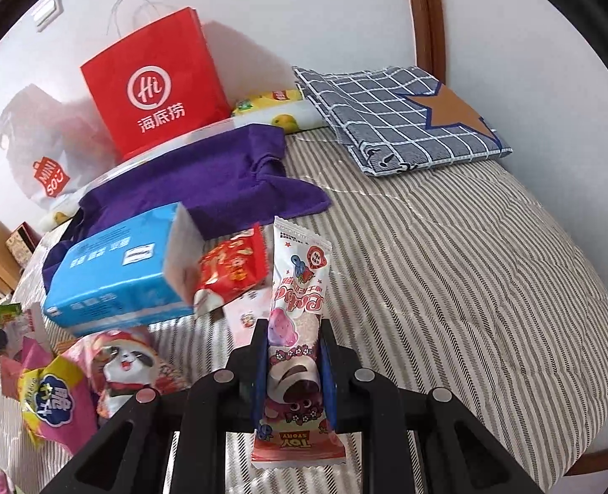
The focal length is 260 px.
whether the panda-print packet at (129, 364) is farther from the viewer than point (500, 330)
no
Which is the closer of the two, point (103, 346) or the folded checked cloth at (397, 118)?
Point (103, 346) is nearer.
Identify the one closer to the camera: point (448, 283) or point (340, 250).
Point (448, 283) is closer to the camera.
Please estimate how far the red packet at (234, 272) lies from the folded checked cloth at (397, 118).
About 31.8 centimeters, straight-line.
The red packet at (234, 272) closer than 8 centimeters to the lens?
no
Depth-wise, how much farther is point (435, 223) than point (203, 367)?
Just about 6.6 centimeters.
How far from the camera would you say point (382, 163) is?
That's 25.4 centimeters.
